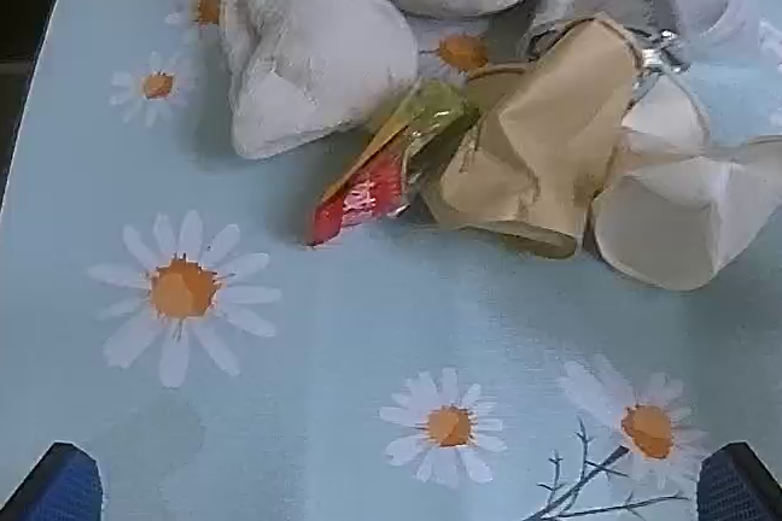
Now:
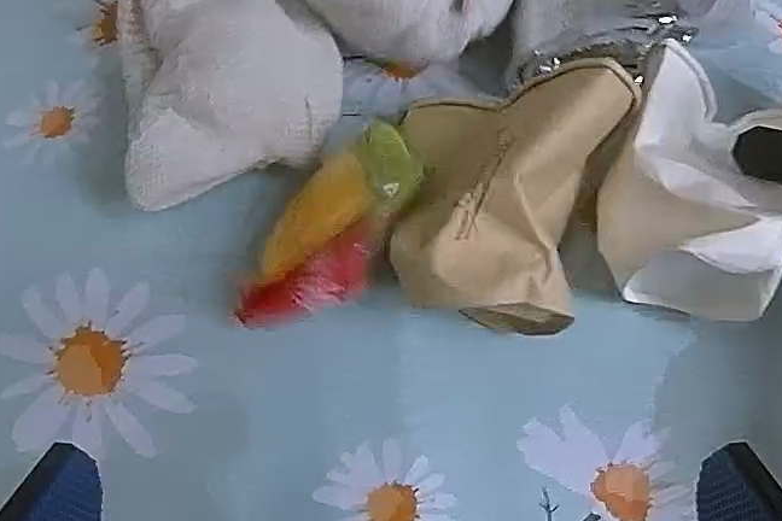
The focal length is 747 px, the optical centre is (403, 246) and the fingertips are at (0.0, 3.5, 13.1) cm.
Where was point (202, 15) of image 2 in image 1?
out of view
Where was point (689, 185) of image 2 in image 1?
[714, 172]
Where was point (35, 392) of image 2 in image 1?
[129, 314]
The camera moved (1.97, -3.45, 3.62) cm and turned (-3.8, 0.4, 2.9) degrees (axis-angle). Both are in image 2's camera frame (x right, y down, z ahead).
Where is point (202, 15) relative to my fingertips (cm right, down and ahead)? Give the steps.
In image 1: out of view, so can't triangulate
Estimated depth ≈ 22.0 cm
Right of the camera ≈ -6.3 cm
Down from the camera ≈ -7.3 cm
Offset = (right, down, depth) − fingertips = (-6.3, -7.3, 22.0) − (0.0, 3.5, 13.1) = (-6.3, -10.8, 8.9) cm
Would closing now pinch that exact spot? no
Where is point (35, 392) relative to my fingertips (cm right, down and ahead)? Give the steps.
In image 1: (129, 314)
Lens distortion: too large to triangulate
Estimated depth ≈ 21.1 cm
Right of the camera ≈ -11.6 cm
Down from the camera ≈ 4.6 cm
Offset = (right, down, depth) − fingertips = (-11.6, 4.6, 21.1) − (0.0, 3.5, 13.1) = (-11.6, 1.1, 8.0) cm
Would closing now pinch that exact spot? no
